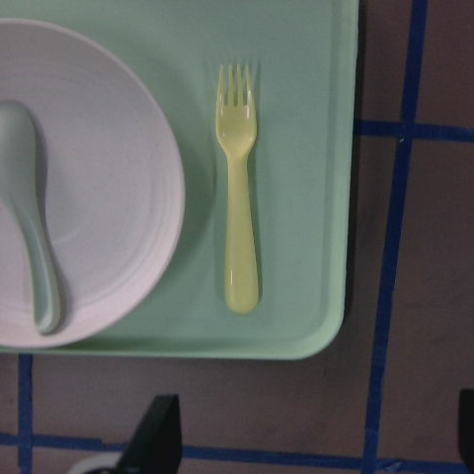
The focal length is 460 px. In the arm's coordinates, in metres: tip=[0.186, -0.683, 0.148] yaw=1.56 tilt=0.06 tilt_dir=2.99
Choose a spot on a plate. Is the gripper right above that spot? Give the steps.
Plate: pixel (110, 178)
Where the gripper would land: (300, 315)
Error right in the image ≈ -0.121 m
Error up in the image ≈ 0.093 m
Image right, in the arm's axes = (cos(yaw), sin(yaw)) = (cos(1.56), sin(1.56)) = (0.011, 1.000)
Image up, in the arm's axes = (-sin(yaw), cos(yaw)) = (-1.000, 0.011)
Move = error right * image right + error up * image up = -0.121 * (0.011, 1.000) + 0.093 * (-1.000, 0.011) = (-0.094, -0.120) m
Target = tip + move = (0.186, -0.683) + (-0.094, -0.120) = (0.092, -0.803) m
Length of the move = sqrt((-0.094)^2 + (-0.120)^2) = 0.152 m
Lined up (within 0.02 m)? 0.152 >= 0.02, so no
